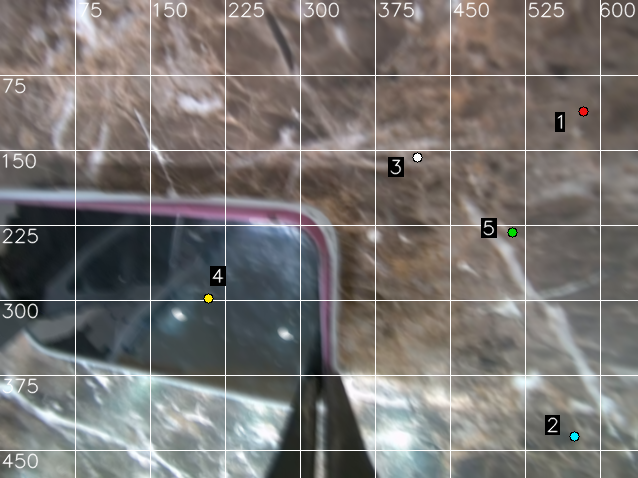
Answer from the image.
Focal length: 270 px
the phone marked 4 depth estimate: 10 cm
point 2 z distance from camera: 9 cm
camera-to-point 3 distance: 8 cm
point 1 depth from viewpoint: 6 cm
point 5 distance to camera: 8 cm
